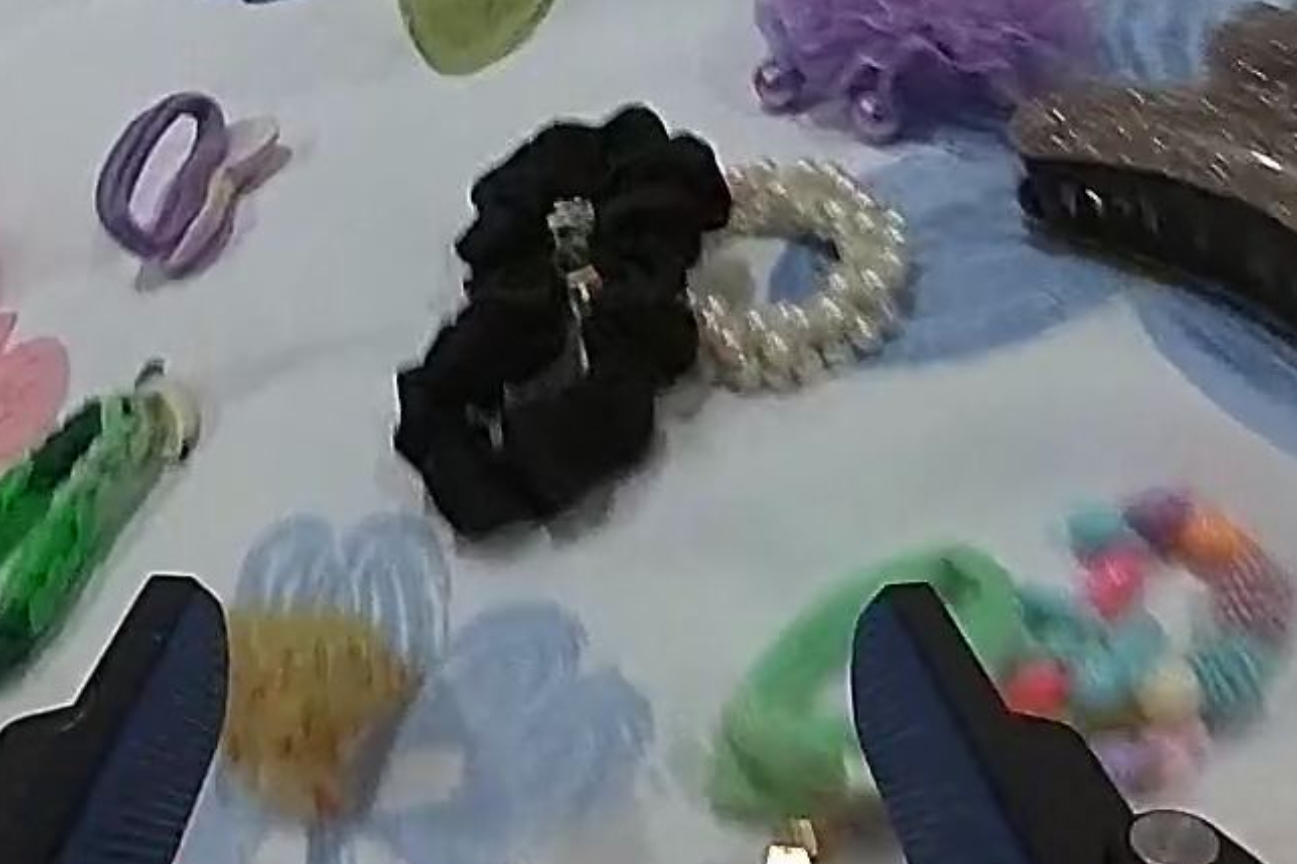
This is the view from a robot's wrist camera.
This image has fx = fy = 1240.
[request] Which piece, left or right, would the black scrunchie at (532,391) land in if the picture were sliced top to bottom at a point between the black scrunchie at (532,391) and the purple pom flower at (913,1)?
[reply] left
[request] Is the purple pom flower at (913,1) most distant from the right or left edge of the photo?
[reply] left
